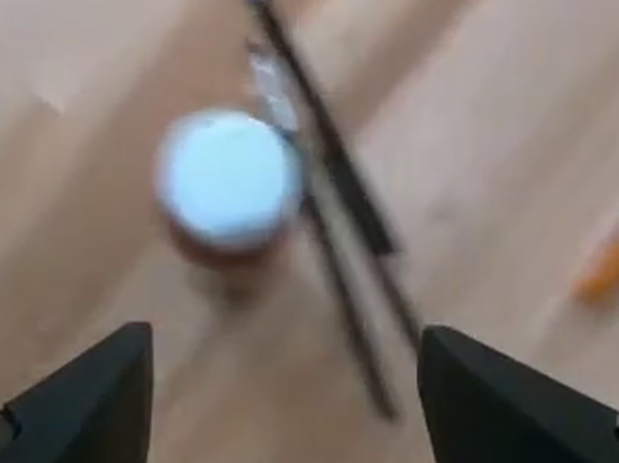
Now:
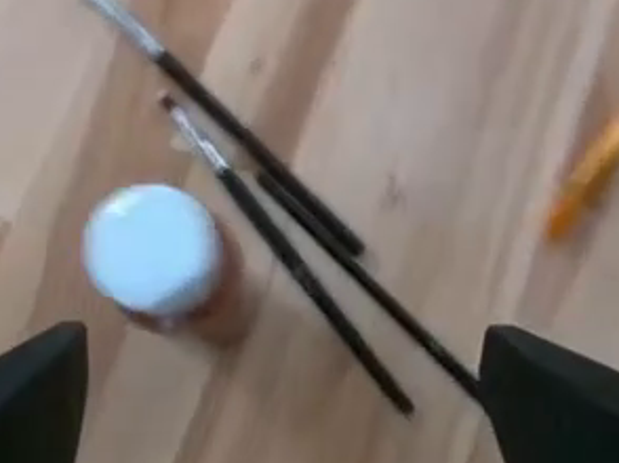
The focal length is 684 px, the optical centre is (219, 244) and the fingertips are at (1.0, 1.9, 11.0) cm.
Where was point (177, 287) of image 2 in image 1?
[244, 223]
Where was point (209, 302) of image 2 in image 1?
[259, 245]
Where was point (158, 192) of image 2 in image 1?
[257, 127]
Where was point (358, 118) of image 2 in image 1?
[433, 123]
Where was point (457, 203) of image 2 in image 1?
[501, 235]
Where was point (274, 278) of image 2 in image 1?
[301, 251]
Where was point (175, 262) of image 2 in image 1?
[250, 198]
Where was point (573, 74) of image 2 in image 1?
out of view
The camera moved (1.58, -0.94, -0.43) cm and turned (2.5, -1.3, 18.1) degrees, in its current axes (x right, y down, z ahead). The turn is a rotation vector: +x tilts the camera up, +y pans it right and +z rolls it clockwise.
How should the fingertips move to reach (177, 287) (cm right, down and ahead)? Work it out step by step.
Same point in image 1: (244, 223)
Lens distortion: small
With the camera's turn undone = (244, 223) rotated by (-2.5, 1.3, -18.1) degrees = (256, 243)
Shift in x = 256 - 177 = 79 px
Pixels from centre = 256 - 219 = 37 px
Depth = (focal length * move right - pixels from centre * move ahead) / shift = (684 * 1.58 - 37 * (-0.43)) / 79 = (1080.72 - (-15.91)) / 79 = 1096.63 / 79 = 13.9 cm
Right of the camera = (x - centre x) * depth / focal length = (177 - 219) * 13.9 / 684 = -0.9 cm
Down from the camera = (y - centre y) * depth / focal length = (287 - 244) * 13.9 / 684 = 0.9 cm
From the fingertips = (right, down, depth) - fingertips = (-0.9, 0.9, 13.9) - (1.0, 1.9, 11.0) = (-1.9, -1.0, 2.9) cm
Would closing now pinch that exact spot? no
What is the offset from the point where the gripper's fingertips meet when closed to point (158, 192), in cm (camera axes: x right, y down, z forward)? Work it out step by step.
Same point in image 1: (257, 127)
Lens distortion: small
With the camera's turn undone = (257, 127) rotated by (-2.5, 1.3, -18.1) degrees = (239, 149)
Shift in x = 239 - 158 = 81 px
Pixels from centre = 239 - 219 = 20 px
Depth = (focal length * move right - pixels from centre * move ahead) / shift = (684 * 1.58 - 20 * (-0.43)) / 81 = (1080.72 - (-8.6)) / 81 = 1089.32 / 81 = 13.4 cm
Right of the camera = (x - centre x) * depth / focal length = (158 - 219) * 13.4 / 684 = -1.2 cm
Down from the camera = (y - centre y) * depth / focal length = (192 - 244) * 13.4 / 684 = -1.0 cm
From the fingertips = (right, down, depth) - fingertips = (-1.2, -1.0, 13.4) - (1.0, 1.9, 11.0) = (-2.2, -2.9, 2.4) cm
Would closing now pinch that exact spot? no
